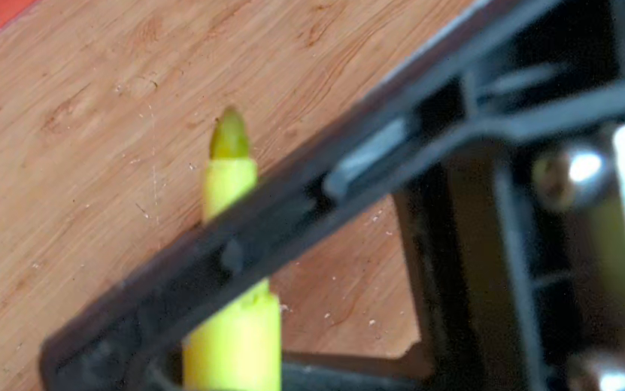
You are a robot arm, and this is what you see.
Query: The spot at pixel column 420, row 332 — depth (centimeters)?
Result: Roughly 9.2 cm from the viewpoint.
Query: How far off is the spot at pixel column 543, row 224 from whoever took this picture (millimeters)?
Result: The camera is 69 mm from the spot at pixel column 543, row 224.
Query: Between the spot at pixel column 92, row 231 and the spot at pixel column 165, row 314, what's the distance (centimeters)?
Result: Approximately 32.3 cm.
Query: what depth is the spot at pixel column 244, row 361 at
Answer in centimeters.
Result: Roughly 7.3 cm.
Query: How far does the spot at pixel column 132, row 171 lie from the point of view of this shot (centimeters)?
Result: 39.0 cm, roughly.
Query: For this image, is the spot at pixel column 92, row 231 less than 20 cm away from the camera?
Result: no
